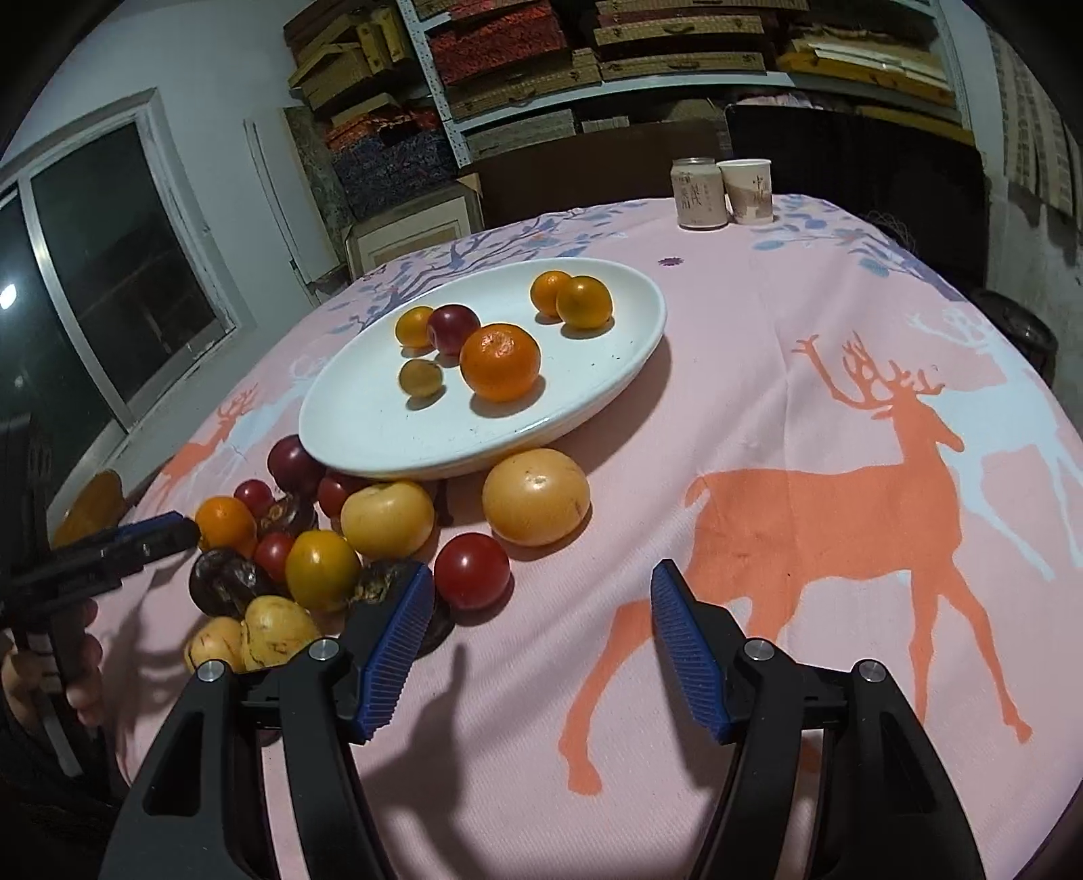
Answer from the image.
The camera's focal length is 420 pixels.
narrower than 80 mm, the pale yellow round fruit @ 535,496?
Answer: yep
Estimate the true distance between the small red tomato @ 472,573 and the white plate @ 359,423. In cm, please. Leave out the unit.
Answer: 17.2
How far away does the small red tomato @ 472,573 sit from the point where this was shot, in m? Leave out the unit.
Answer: 0.144
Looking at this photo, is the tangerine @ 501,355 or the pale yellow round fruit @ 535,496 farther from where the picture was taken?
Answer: tangerine
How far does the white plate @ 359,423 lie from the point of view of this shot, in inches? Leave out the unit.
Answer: 10.5
